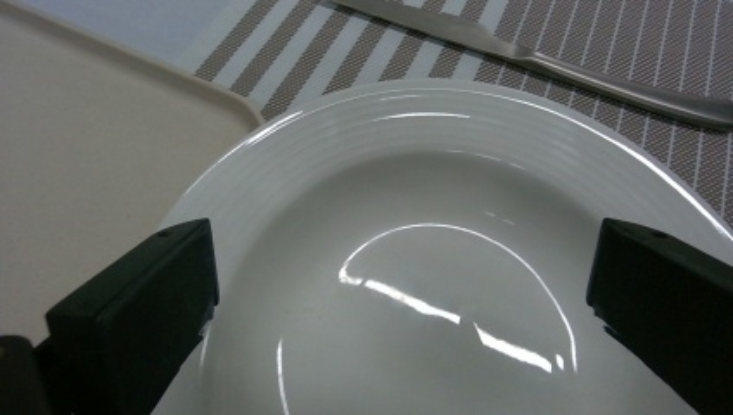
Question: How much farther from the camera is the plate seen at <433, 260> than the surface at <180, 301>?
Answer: 8.0 centimetres

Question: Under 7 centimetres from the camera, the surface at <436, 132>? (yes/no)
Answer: no

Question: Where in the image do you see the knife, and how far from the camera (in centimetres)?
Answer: <538, 57>, 19.8 centimetres

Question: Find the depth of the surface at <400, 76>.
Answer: 19.8 centimetres

